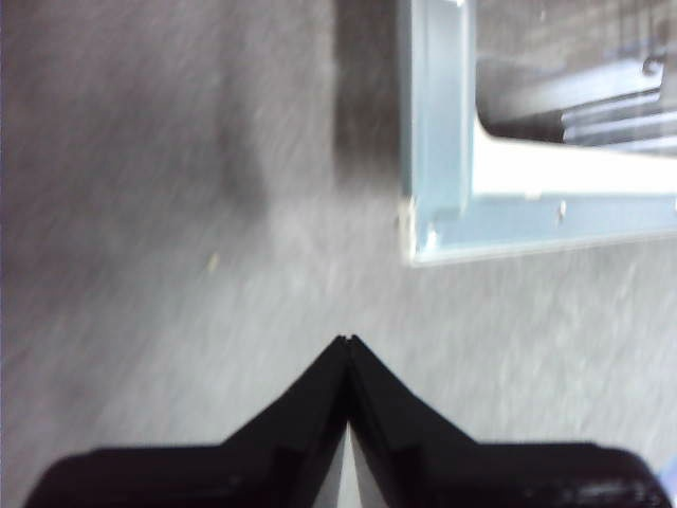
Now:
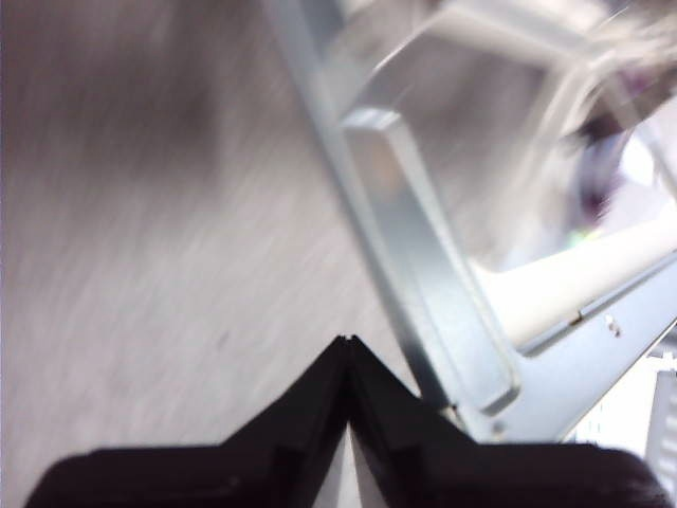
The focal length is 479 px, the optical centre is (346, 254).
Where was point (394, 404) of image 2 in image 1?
on the gripper
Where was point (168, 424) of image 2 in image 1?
[375, 304]
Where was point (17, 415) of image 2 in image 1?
[271, 261]
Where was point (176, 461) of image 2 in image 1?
on the gripper
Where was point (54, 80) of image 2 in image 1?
out of view
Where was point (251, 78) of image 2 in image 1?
out of view
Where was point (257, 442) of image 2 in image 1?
on the gripper
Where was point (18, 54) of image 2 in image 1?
out of view
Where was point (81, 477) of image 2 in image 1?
on the gripper
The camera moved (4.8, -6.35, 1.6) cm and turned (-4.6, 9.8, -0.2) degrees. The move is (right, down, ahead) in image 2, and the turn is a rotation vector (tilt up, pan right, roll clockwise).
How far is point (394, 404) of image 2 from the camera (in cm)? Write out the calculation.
In image 1: it moves with the camera, so can't triangulate
Estimated depth ≈ 9.1 cm
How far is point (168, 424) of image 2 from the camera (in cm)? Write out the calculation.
In image 1: (375, 304)
Lens distortion: small
Without the rotation = (375, 304) rotated by (4.6, -9.8, 0.2) degrees = (293, 265)
Parallax in y = 265 − 424 = -159 px
Pixels from centre = 265 − 254 = 11 px
Depth = (focal length × move down − pixels from centre × move ahead) / parallax = (479 × (-6.35) − 11 × 1.6) / (-159) = (-3041.65 − 17.6) / (-159) = -3059.25 / (-159) = 19.2 cm
